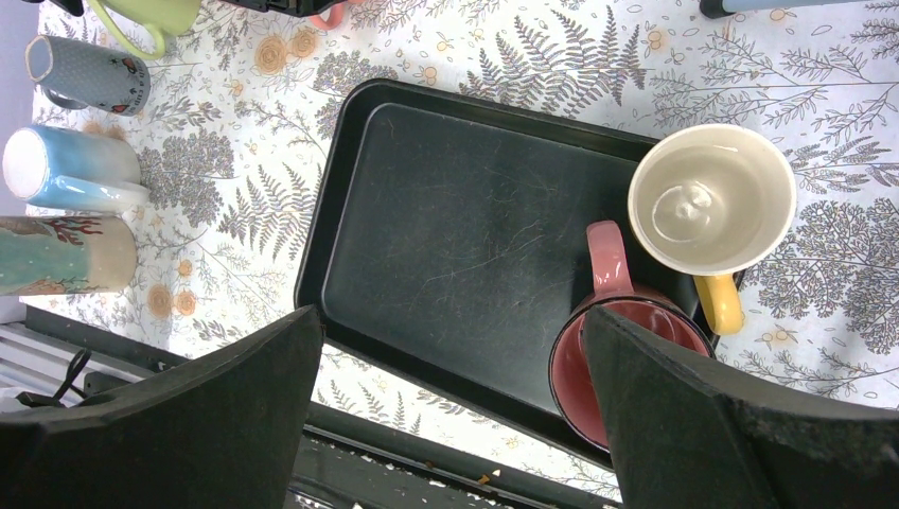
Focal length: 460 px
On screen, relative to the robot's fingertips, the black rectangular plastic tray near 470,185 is higher.
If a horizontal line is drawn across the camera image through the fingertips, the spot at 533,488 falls below it.
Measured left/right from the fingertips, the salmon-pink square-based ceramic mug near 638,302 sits 3.9 inches to the right.
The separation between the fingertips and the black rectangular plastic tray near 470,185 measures 10.2 inches.
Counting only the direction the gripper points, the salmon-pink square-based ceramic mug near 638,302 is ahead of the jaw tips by 2.3 inches.
